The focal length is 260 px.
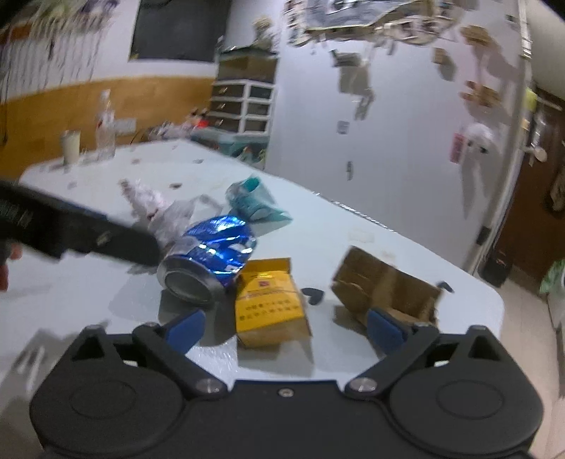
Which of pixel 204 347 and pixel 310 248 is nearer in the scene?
pixel 204 347

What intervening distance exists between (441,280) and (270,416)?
0.358 meters

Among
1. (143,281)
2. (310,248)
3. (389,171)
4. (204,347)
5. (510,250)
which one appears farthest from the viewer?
(510,250)

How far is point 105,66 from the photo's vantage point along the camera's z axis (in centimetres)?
95.1

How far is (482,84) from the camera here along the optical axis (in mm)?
564

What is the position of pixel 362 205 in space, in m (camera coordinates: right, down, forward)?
(0.312, -0.166, 1.074)

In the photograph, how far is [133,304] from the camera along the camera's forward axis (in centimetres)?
21.8

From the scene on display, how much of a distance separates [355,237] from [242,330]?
10.73 inches

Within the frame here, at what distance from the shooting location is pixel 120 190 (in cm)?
46.3

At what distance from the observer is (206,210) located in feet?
0.960

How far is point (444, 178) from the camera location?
78.4 cm

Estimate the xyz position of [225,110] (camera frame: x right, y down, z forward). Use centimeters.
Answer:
(-33.6, -71.6, 124.0)

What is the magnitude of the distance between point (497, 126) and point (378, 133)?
1.558 feet

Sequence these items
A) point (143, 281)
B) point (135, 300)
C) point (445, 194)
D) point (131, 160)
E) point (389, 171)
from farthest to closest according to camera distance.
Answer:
point (389, 171), point (445, 194), point (131, 160), point (143, 281), point (135, 300)

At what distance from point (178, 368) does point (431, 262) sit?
1.311ft

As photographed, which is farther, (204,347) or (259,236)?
(259,236)

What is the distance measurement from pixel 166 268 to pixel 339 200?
1031 millimetres

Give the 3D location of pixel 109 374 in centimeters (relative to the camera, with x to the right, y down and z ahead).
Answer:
(-4.7, 3.4, 5.1)

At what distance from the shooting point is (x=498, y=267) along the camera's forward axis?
5.588ft

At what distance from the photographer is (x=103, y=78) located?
0.984 meters

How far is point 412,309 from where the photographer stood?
210 mm

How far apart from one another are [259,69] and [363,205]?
87.3cm

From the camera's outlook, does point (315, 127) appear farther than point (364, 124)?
Yes
